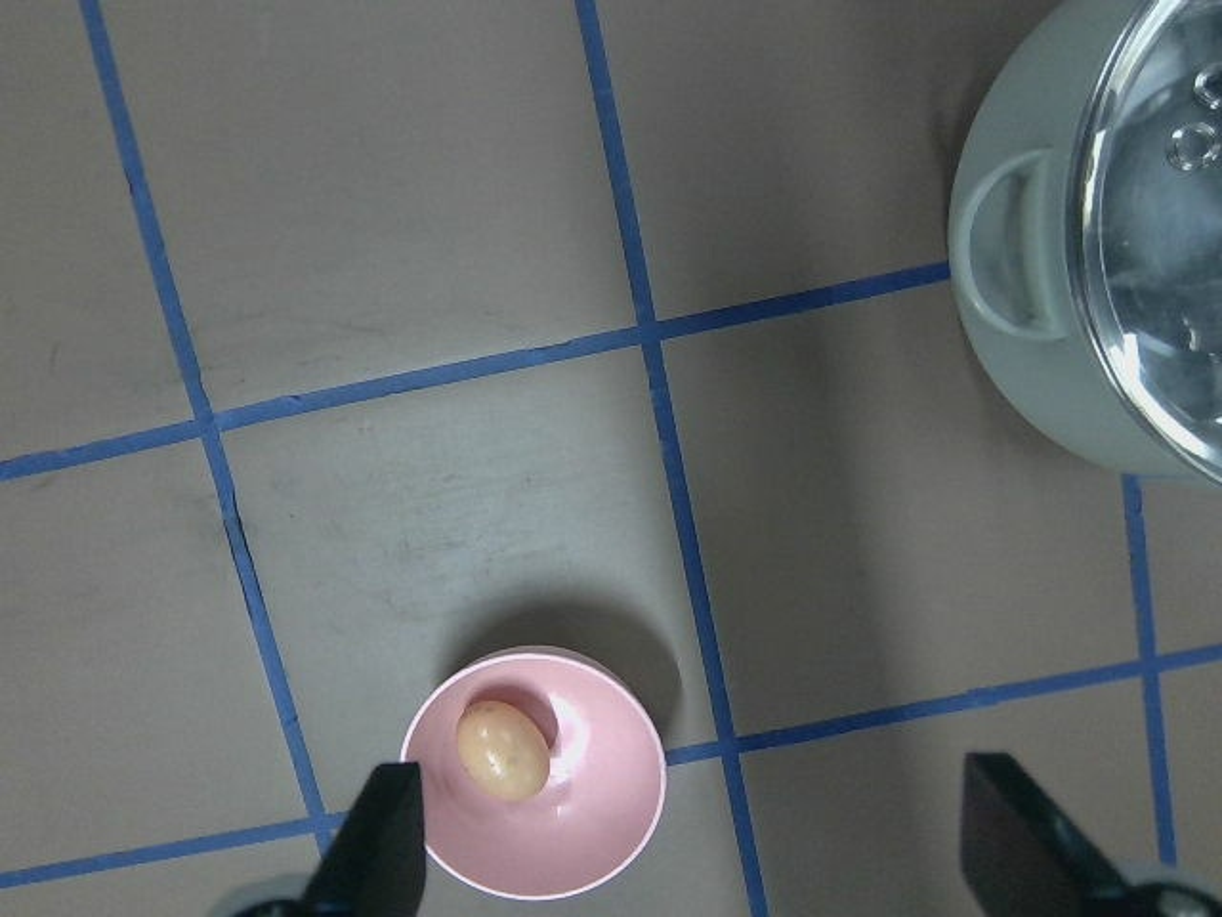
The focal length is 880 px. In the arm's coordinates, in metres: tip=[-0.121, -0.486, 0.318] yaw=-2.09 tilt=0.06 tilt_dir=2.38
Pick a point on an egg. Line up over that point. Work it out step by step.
Egg: at (503, 749)
Where the gripper would land: (647, 473)
Gap right in the image ≈ -0.076 m
Gap up in the image ≈ -0.140 m
Image right, in the arm's axes = (cos(yaw), sin(yaw)) = (cos(-2.09), sin(-2.09)) = (-0.496, -0.868)
Image up, in the arm's axes = (-sin(yaw), cos(yaw)) = (0.868, -0.496)
Move = gap right × image right + gap up × image up = -0.076 × (-0.496, -0.868) + (-0.140) × (0.868, -0.496) = (-0.084, 0.135) m
New position = tip + move = (-0.121, -0.486) + (-0.084, 0.135) = (-0.205, -0.351) m
Distance to move = √((-0.084)² + 0.135²) = 0.159 m
Lined up already (within 0.02 m)? 0.159 ≥ 0.02, so no
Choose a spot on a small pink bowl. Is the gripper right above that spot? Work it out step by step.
Small pink bowl: at (548, 845)
Where the gripper would land: (647, 473)
Gap right in the image ≈ -0.054 m
Gap up in the image ≈ -0.201 m
Image right, in the arm's axes = (cos(yaw), sin(yaw)) = (cos(-2.09), sin(-2.09)) = (-0.496, -0.868)
Image up, in the arm's axes = (-sin(yaw), cos(yaw)) = (0.868, -0.496)
Move = gap right × image right + gap up × image up = -0.054 × (-0.496, -0.868) + (-0.201) × (0.868, -0.496) = (-0.148, 0.147) m
New position = tip + move = (-0.121, -0.486) + (-0.148, 0.147) = (-0.269, -0.339) m
Distance to move = √((-0.148)² + 0.147²) = 0.209 m
Lined up (within 0.02 m)? 0.209 ≥ 0.02, so no
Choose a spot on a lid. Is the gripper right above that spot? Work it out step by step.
Lid: at (1156, 65)
Where the gripper would land: (647, 473)
Gap right in the image ≈ 0.183 m
Gap up in the image ≈ 0.173 m
Image right, in the arm's axes = (cos(yaw), sin(yaw)) = (cos(-2.09), sin(-2.09)) = (-0.496, -0.868)
Image up, in the arm's axes = (-sin(yaw), cos(yaw)) = (0.868, -0.496)
Move = gap right × image right + gap up × image up = 0.183 × (-0.496, -0.868) + 0.173 × (0.868, -0.496) = (0.059, -0.245) m
New position = tip + move = (-0.121, -0.486) + (0.059, -0.245) = (-0.062, -0.731) m
Distance to move = √(0.059² + (-0.245)²) = 0.252 m
Lined up (within 0.02 m)? 0.252 ≥ 0.02, so no
